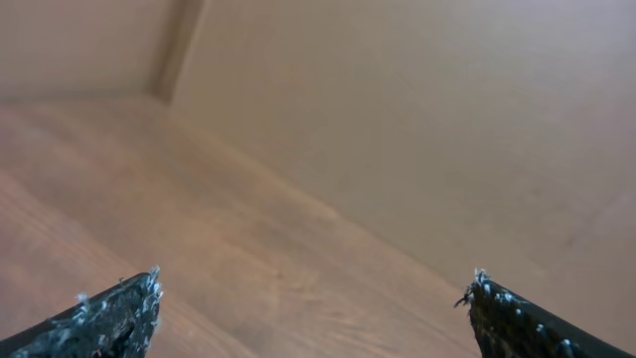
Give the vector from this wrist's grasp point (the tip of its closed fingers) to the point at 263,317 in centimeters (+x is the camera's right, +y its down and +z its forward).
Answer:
(-6.2, 12.3, 27.0)

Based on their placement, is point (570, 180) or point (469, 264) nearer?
point (570, 180)

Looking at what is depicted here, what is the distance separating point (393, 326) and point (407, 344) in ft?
0.095

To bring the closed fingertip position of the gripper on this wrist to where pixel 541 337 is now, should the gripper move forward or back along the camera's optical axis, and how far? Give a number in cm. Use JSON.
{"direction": "back", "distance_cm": 2.8}

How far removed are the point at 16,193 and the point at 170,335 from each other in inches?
9.44

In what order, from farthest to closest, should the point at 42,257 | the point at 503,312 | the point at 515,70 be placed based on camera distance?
the point at 515,70, the point at 42,257, the point at 503,312

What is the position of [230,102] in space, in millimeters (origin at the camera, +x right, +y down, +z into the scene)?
(-188, -161, 682)

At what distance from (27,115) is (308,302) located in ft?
1.607

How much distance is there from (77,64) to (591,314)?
3.358 ft

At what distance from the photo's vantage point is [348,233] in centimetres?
61.5

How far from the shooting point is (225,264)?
0.407m

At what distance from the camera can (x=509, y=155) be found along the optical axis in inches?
21.92

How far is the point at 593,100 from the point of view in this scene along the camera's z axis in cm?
50.3

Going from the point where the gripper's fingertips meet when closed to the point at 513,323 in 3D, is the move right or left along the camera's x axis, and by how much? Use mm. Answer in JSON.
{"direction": "right", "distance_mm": 47}

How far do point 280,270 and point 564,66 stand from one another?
53.7cm

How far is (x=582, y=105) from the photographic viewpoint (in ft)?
1.669

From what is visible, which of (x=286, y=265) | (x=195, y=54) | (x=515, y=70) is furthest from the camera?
(x=195, y=54)

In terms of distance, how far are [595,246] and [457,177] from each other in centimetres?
25.9

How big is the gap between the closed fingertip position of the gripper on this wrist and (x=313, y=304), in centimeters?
34.9

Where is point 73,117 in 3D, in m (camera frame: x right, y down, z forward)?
(-0.399, -0.100, 0.518)

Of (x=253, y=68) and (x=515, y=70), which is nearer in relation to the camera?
(x=515, y=70)

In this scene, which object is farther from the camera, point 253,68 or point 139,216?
point 253,68

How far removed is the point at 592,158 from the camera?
20.57 inches

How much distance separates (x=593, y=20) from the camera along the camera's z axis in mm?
479

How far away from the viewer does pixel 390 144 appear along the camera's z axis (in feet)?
1.999

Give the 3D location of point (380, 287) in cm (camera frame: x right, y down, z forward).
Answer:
(9.7, 17.3, 51.5)

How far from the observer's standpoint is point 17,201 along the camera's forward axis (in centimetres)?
34.5
